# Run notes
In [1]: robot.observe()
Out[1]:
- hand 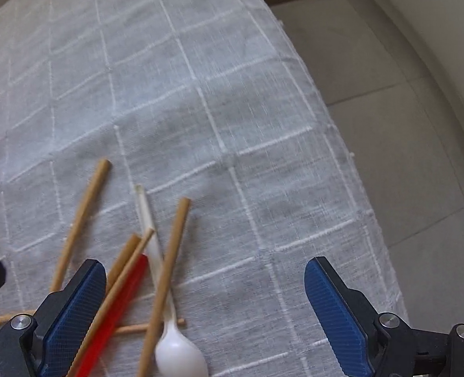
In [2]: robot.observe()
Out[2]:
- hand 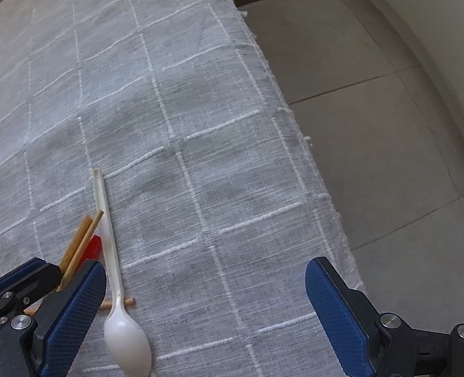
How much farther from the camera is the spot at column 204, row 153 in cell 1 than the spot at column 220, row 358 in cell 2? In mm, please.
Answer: 35
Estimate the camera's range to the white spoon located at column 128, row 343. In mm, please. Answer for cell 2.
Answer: 166
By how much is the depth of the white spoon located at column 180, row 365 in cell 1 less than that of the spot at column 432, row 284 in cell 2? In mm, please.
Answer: 265
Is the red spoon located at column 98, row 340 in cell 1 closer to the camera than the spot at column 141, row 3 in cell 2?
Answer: yes
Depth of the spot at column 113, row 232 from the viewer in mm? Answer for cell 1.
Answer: 199
